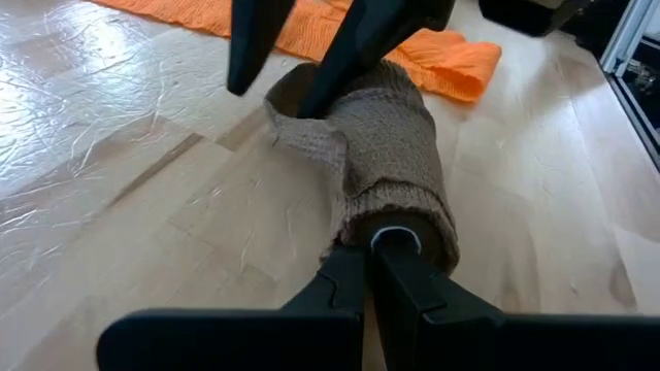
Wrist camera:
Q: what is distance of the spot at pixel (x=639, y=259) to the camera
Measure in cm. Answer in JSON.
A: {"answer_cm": 16.3}
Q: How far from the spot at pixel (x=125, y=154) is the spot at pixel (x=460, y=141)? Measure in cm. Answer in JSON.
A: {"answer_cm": 16.8}
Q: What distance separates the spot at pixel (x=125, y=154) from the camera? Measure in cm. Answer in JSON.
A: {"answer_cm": 12.8}
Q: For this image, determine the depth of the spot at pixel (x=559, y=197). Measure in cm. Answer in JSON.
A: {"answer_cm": 18.1}
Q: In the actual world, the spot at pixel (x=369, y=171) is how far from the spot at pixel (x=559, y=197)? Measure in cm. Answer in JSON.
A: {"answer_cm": 13.5}
